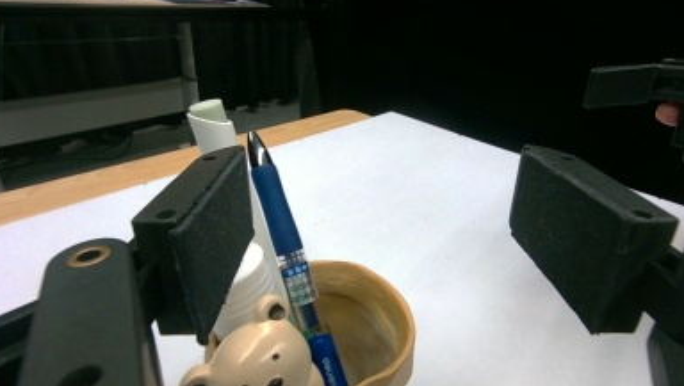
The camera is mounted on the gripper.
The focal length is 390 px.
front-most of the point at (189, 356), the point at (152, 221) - The point at (152, 221)
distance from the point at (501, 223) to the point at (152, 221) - 13 in
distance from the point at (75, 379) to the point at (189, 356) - 7 in
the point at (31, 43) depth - 63 in
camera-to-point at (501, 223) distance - 14 in
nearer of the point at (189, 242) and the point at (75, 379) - The point at (75, 379)
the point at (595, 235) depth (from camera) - 3 in
